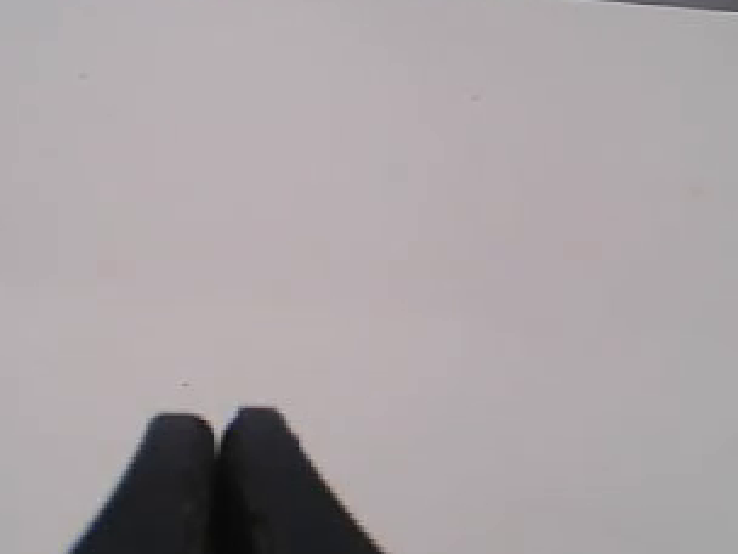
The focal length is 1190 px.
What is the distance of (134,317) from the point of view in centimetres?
41.3

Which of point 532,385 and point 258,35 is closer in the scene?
point 532,385

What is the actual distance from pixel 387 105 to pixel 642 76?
0.14m

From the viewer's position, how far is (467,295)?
1.474ft

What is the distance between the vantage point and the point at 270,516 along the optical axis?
9.4 cm

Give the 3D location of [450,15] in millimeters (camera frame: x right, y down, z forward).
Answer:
(43, -141, 651)

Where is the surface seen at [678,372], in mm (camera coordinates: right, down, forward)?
(104, 32, 429)

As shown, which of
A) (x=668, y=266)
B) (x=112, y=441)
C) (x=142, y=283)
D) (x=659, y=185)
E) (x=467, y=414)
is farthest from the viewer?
(x=659, y=185)

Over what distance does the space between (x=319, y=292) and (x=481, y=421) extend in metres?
0.08

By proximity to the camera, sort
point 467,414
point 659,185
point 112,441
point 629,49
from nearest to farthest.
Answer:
point 112,441 < point 467,414 < point 659,185 < point 629,49

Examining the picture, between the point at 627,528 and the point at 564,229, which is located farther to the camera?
the point at 564,229

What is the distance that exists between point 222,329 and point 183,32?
237 mm

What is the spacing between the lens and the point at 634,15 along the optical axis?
677 mm

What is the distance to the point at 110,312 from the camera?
414 mm

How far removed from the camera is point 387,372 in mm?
408

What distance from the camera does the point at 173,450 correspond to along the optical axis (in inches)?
4.14

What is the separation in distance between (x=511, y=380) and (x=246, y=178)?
0.487 ft

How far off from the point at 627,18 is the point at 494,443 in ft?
1.18

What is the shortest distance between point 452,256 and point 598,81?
18.4 centimetres

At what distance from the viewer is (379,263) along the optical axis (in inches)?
18.07

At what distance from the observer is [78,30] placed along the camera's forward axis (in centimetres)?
58.8

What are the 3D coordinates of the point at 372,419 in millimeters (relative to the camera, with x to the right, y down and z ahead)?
(1, 45, 389)

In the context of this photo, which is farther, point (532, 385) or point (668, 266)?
point (668, 266)
